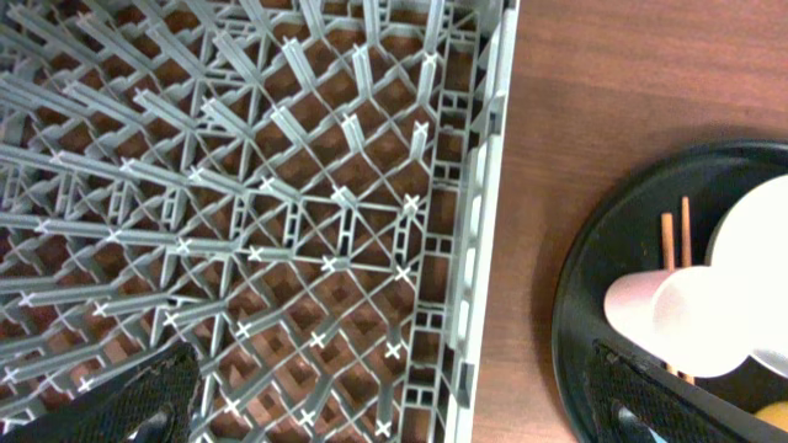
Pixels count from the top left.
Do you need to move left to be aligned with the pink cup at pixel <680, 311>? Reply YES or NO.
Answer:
NO
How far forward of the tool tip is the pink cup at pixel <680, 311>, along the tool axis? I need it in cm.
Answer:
15.5cm
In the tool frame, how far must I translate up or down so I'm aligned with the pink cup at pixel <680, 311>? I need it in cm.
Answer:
down: 11.0cm
